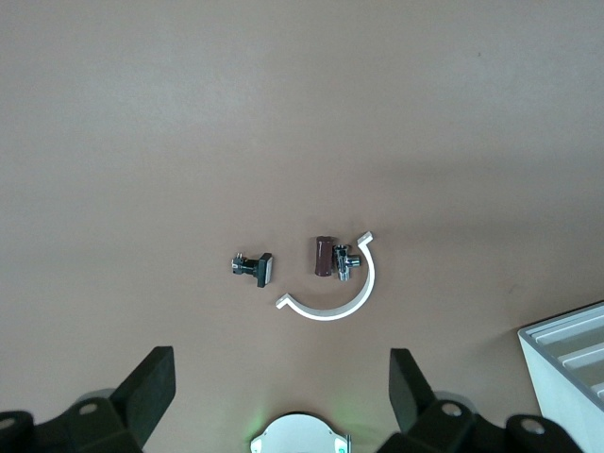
In the comparison between the surface at (260, 30) and the surface at (274, 361), the closer to the camera is the surface at (260, 30).
The scene depth at the surface at (211, 136) is 560 mm.
Judging by eye, the surface at (275, 379) is 680 mm from the camera.
The distance from the camera to the surface at (464, 104) comes out to 543 mm.
The range from the camera to the surface at (355, 431) is 711 mm.
The distance from the camera to the surface at (3, 286) is 634 mm.
